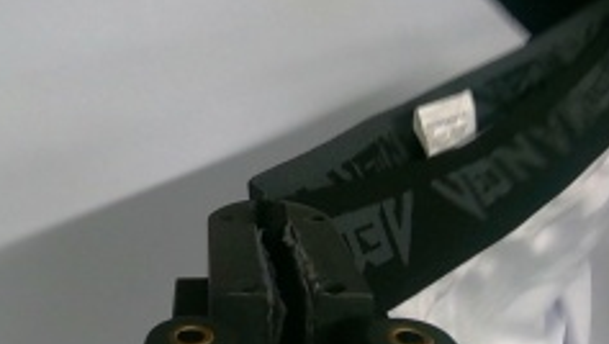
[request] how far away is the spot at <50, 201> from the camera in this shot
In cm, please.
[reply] 23.6
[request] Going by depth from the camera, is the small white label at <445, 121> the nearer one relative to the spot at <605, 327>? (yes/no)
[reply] Yes
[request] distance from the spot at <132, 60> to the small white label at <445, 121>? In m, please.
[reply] 0.182
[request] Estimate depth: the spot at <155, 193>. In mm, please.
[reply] 269
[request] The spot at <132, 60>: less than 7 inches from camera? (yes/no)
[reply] No
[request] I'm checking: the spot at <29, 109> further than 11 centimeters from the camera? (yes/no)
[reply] Yes
